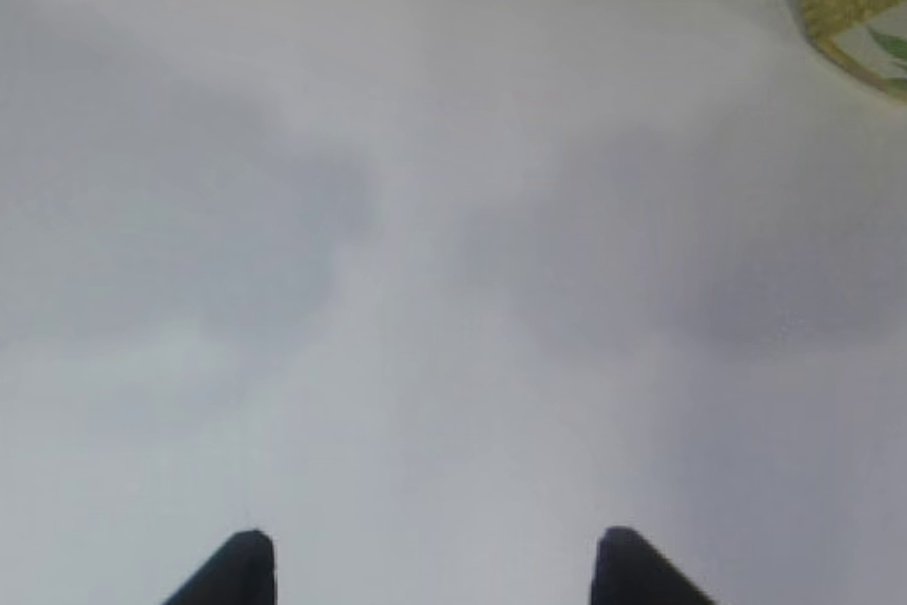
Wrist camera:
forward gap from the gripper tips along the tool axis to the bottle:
129mm.
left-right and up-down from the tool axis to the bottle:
Right by 116mm, up by 74mm.
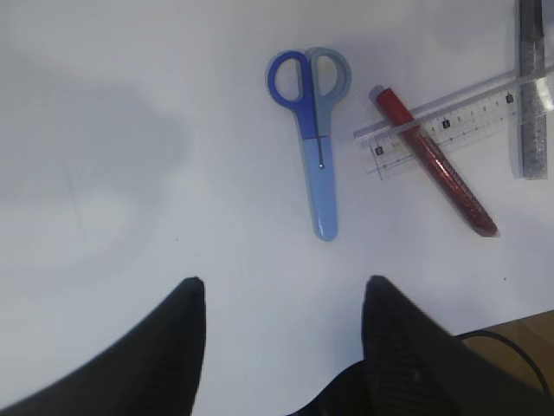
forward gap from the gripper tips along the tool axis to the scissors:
170mm.
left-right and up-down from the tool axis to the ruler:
Right by 127mm, up by 19mm.
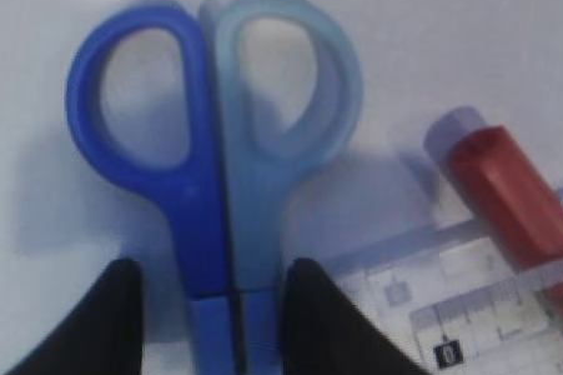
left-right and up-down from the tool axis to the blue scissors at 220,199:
Right by 1mm, up by 23mm.
